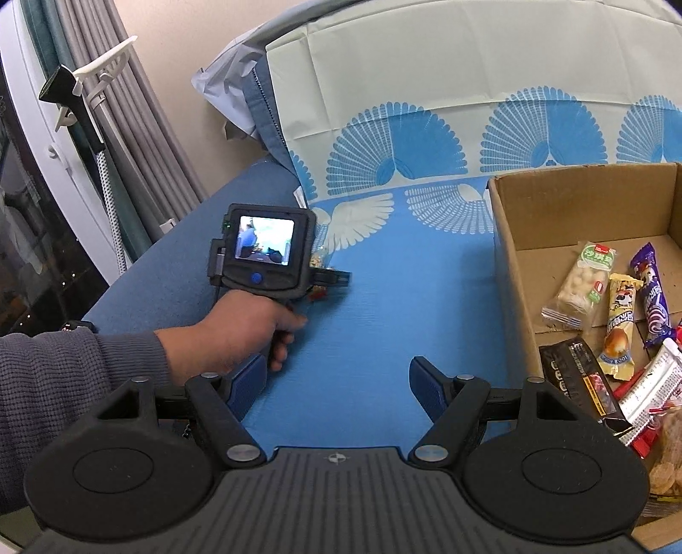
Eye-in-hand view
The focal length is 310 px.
proximity winner the crumpled white bag seen at (226, 77) vs the green-white pack seen at (580, 281):
the green-white pack
the cardboard box seen at (507, 239) depth value:
21.1 centimetres
more distant of the white rack seen at (105, 59) / the surface at (588, 238):
the white rack seen at (105, 59)
distance to the surface at (470, 212) minus distance to the surface at (314, 514):
45.1 centimetres
lens-to-surface at (478, 393) distance:
8.1 centimetres
dist the green-white pack seen at (580, 281) to the white rack seen at (105, 59):
89.1 centimetres
the surface at (462, 105) depth estimate:
46.8 centimetres
measured depth of the surface at (239, 215):
30.6 centimetres
